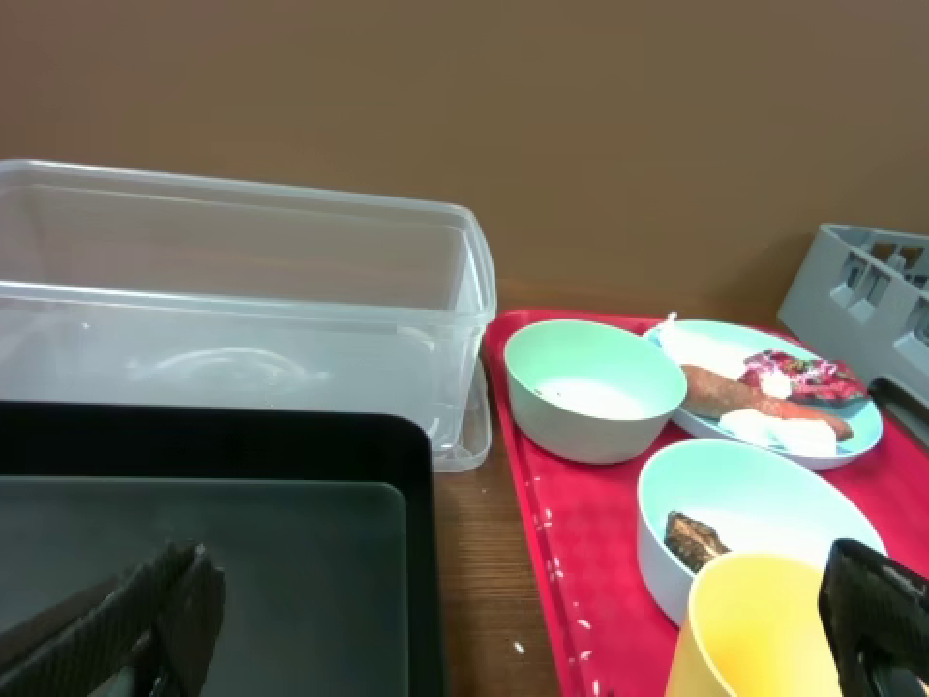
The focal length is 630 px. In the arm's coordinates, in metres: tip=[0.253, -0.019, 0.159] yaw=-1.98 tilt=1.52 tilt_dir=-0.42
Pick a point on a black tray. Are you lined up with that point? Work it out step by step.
Black tray: pixel (53, 486)
Going straight down, the gripper lands: below the picture
Gap right in the picture: about -0.205 m
Gap up in the picture: about 0.167 m
Picture right, in the arm's axes = (cos(yaw), sin(yaw)) = (cos(-1.98), sin(-1.98)) = (-0.398, -0.917)
Picture up, in the arm's axes = (-sin(yaw), cos(yaw)) = (0.917, -0.398)
Move = gap right * picture right + gap up * picture up = -0.205 * (-0.398, -0.917) + 0.167 * (0.917, -0.398) = (0.235, 0.122) m
Goal = tip + move = (0.253, -0.019) + (0.235, 0.122) = (0.488, 0.103) m
Length of the move = sqrt(0.235^2 + 0.122^2) = 0.265 m
Lined up (within 0.02 m)? 0.265 >= 0.02, so no
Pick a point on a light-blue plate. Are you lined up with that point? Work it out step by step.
Light-blue plate: pixel (858, 446)
Going straight down, the gripper lands: below the picture
Gap right in the picture: about 0.267 m
Gap up in the picture: about 0.285 m
Picture right, in the arm's axes = (cos(yaw), sin(yaw)) = (cos(-1.98), sin(-1.98)) = (-0.398, -0.917)
Picture up, in the arm's axes = (-sin(yaw), cos(yaw)) = (0.917, -0.398)
Move = gap right * picture right + gap up * picture up = 0.267 * (-0.398, -0.917) + 0.285 * (0.917, -0.398) = (0.155, -0.358) m
Goal = tip + move = (0.253, -0.019) + (0.155, -0.358) = (0.408, -0.377) m
Length of the move = sqrt(0.155^2 + (-0.358)^2) = 0.390 m
Lined up (within 0.02 m)? 0.390 >= 0.02, so no
